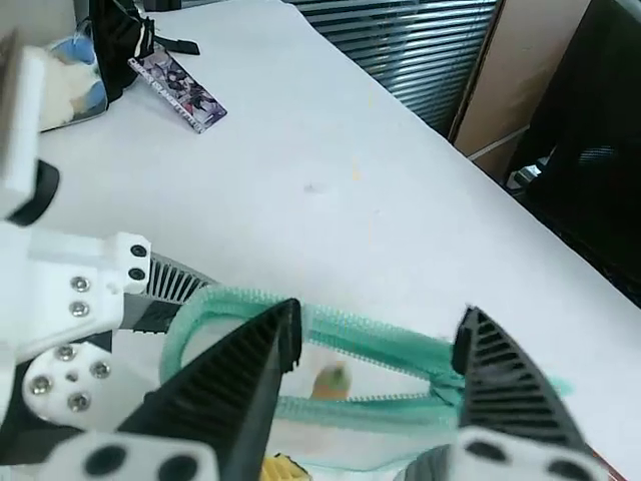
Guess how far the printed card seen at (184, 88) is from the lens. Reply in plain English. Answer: It's roughly 19 inches from the lens.
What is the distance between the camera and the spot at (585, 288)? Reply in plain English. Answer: I'd estimate 19 inches.
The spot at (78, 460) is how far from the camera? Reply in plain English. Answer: About 3 inches from the camera.
